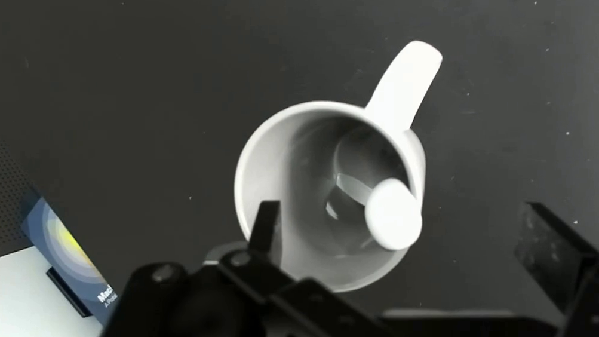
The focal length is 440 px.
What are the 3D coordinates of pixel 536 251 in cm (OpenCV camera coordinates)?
(7.9, 2.8, 14.3)

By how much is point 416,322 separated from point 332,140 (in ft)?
0.719

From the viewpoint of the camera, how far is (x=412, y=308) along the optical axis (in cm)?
32.2

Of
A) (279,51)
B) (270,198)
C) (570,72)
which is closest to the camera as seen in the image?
(270,198)

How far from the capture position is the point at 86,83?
39.5 centimetres

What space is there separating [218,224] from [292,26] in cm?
17.0

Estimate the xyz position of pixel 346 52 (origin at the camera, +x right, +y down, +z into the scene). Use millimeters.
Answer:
(33, -83, 311)

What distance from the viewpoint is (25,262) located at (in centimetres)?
83.0

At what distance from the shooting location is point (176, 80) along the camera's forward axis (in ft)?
1.193

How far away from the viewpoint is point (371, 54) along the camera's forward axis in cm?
30.5

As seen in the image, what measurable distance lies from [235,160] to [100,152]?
0.134 meters

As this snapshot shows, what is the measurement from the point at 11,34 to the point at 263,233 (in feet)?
1.343

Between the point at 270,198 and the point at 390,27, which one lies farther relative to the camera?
the point at 390,27

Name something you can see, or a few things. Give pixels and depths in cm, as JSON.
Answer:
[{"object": "white spoon", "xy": [392, 215], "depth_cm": 18.8}]

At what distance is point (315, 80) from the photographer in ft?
1.057

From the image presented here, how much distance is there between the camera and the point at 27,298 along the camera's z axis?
79.4cm

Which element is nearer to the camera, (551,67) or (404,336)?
(404,336)

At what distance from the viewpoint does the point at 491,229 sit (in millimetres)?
294
